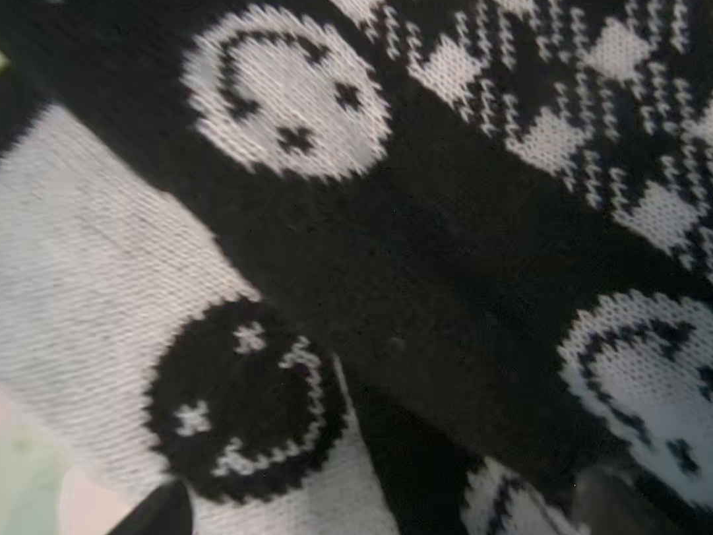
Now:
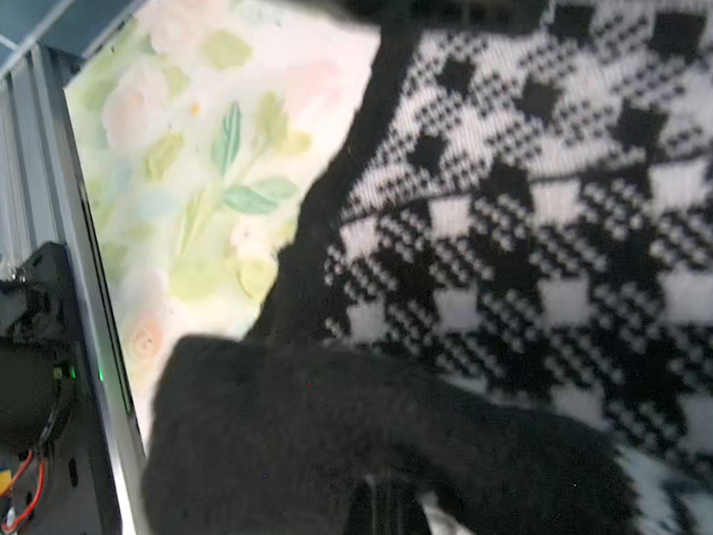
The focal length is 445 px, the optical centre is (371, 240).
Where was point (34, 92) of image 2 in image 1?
out of view
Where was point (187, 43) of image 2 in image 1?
out of view
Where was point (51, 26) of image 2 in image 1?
out of view
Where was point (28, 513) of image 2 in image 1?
out of view
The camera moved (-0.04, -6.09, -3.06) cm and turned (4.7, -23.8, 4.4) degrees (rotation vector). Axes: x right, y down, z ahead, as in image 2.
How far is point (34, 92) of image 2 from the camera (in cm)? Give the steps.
In image 1: out of view, so can't triangulate
Estimated depth ≈ 38.6 cm
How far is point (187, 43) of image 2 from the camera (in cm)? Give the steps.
In image 1: out of view, so can't triangulate
Estimated depth ≈ 31.6 cm
